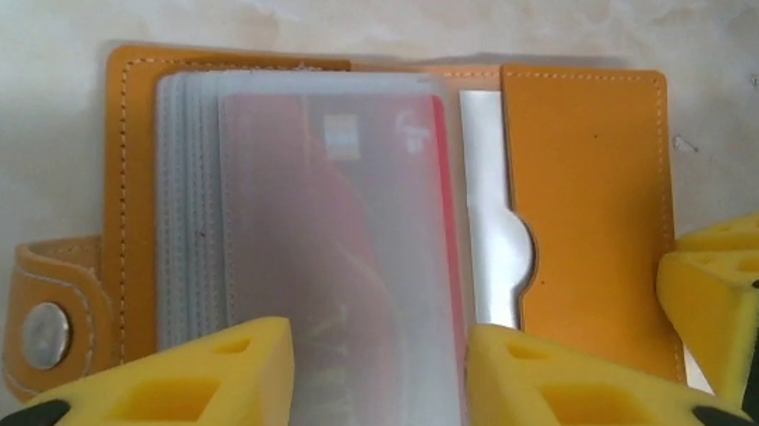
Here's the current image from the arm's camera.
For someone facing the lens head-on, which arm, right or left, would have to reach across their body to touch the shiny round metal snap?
left
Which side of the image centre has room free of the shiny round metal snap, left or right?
right
